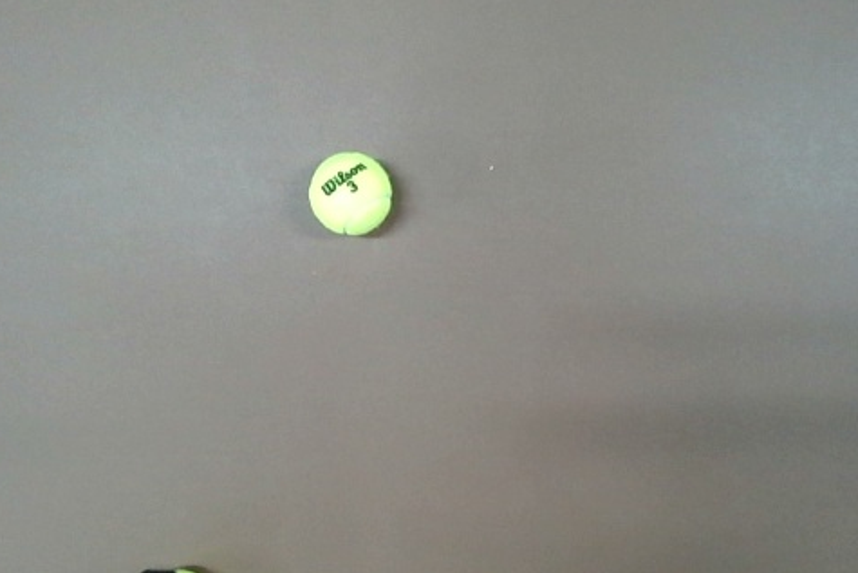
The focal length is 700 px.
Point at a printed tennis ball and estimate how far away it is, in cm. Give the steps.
Position in the image: (349, 190)
Endpoints: (309, 193), (391, 193)
Span in the image = 391 - 309 = 82 px
Physical span ~ 6.7 cm
Distance = focal length * physical span / span in the image = 700 * 6.7 / 82 = 57.2 cm
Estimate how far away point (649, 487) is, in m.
0.660
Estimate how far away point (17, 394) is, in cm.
67.1
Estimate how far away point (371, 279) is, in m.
0.639
